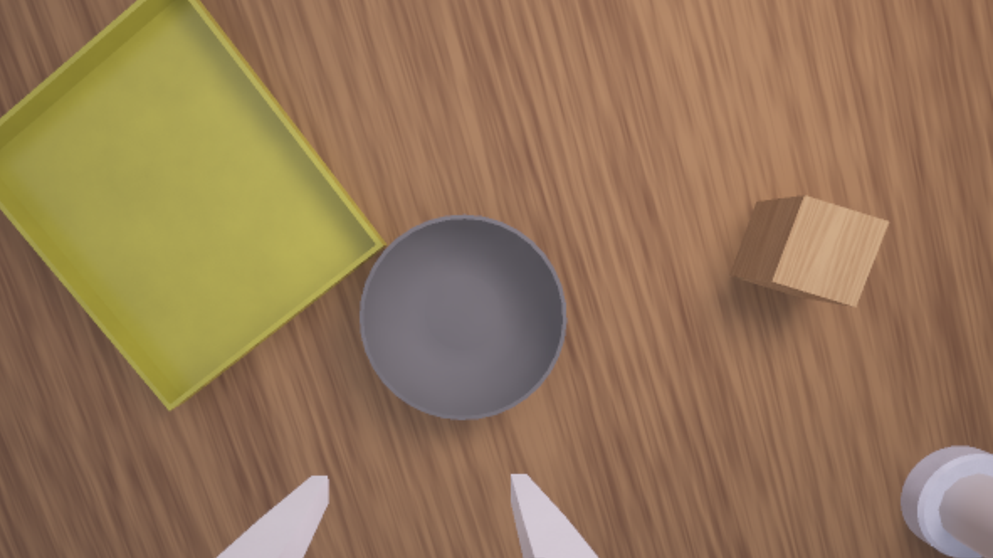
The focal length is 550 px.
[request] Where is the block relative to my fingertips, in my own frame?
[reply] 26cm right / 7cm up / 22cm forward
[request] For the fingers to point straight at the point at column 392, row 98, how much horizontal and vertical travel is needed?
[reply] 4cm left / 19cm up
[request] Where do I need to move, side to side and up and down, to be pointing at the tray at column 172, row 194?
[reply] 21cm left / 11cm up
